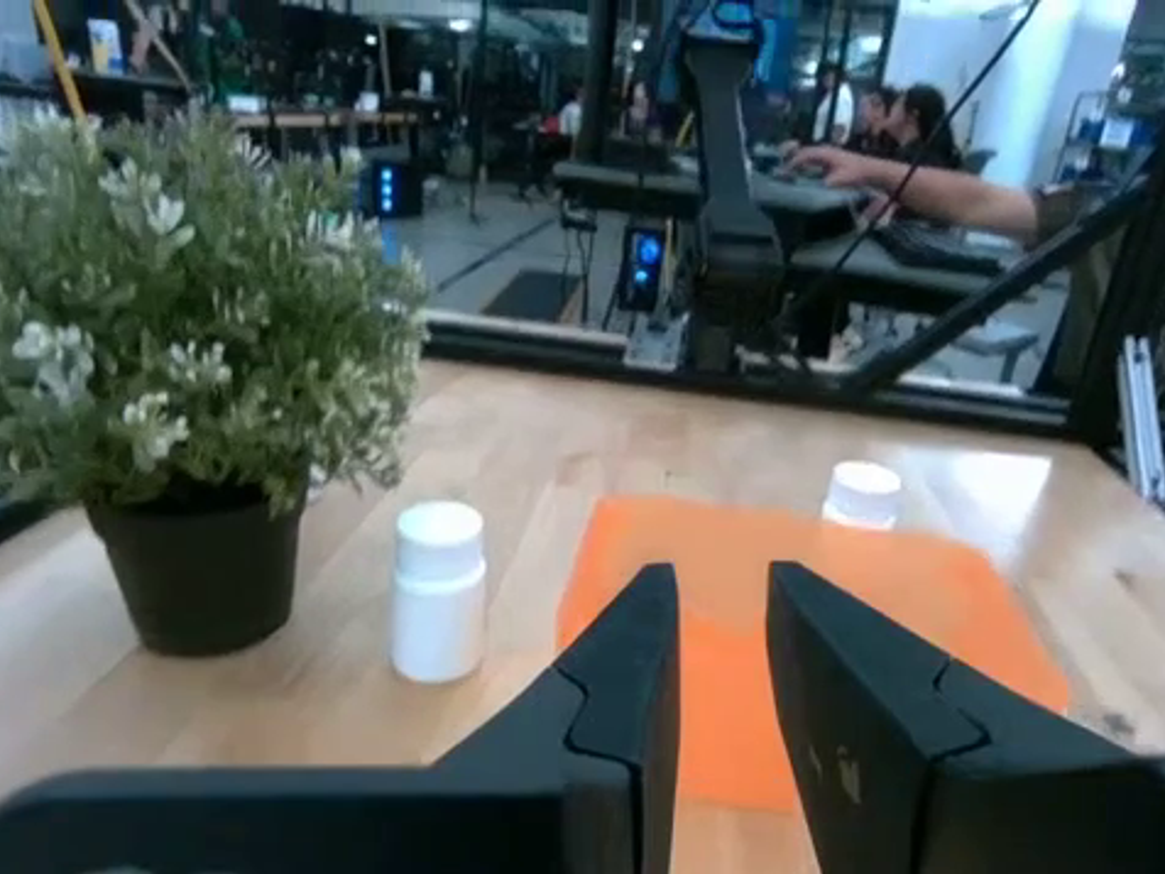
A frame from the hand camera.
Does a tool sliding straight from the bottle @ (436,578) to the potted plant @ (155,358) move toward the image's right edge? No.
Seen from the camera, does reaching the bottle @ (436,578) from its right put the hand between the potted plant @ (155,358) and the bottle @ (436,578)? No.
